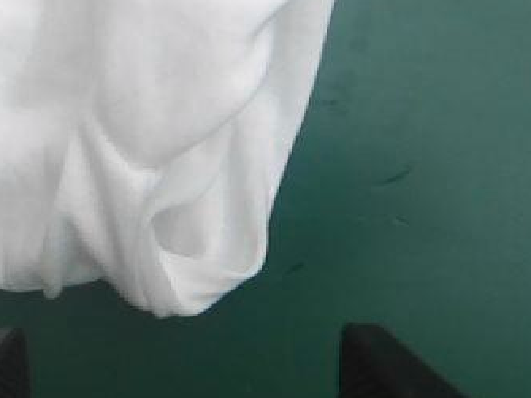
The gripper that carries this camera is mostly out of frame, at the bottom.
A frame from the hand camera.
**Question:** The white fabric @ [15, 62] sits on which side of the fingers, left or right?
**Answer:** Left

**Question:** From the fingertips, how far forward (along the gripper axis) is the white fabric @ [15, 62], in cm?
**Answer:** About 7.9 cm

